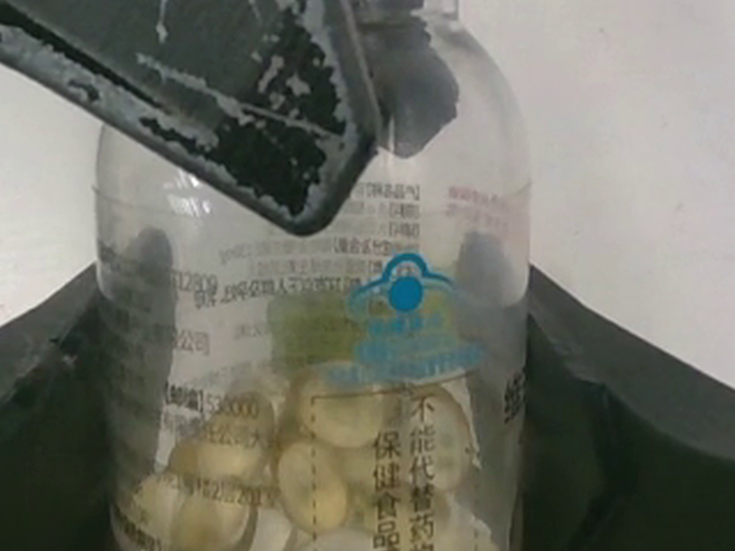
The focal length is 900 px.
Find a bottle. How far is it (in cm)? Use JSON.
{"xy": [314, 395], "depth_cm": 9.0}
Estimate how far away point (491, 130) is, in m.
0.098
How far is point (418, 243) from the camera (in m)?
0.092
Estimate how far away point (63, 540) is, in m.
0.093
